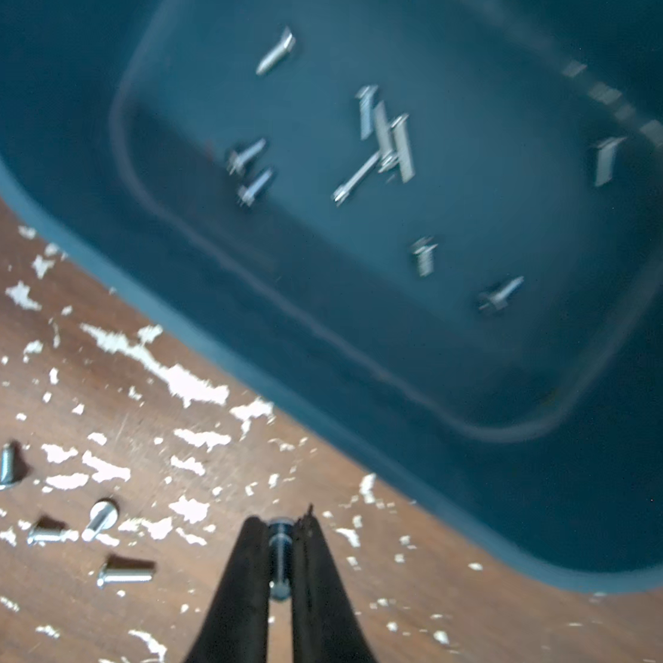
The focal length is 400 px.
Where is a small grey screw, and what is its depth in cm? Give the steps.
Pixel: (246, 193)
Opposite edges: (240, 203), (266, 167)
Size in the image = sqrt((266 - 240)^2 + (203 - 167)^2) = 44 px
Physical size ≈ 1.7 cm
Distance = focal length * physical size / size in the image = 400 * 1.7 / 44 = 15.5 cm
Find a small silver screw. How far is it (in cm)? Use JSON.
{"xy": [366, 91], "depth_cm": 15.9}
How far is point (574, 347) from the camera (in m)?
0.167
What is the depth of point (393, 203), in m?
0.163
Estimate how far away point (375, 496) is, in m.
0.178
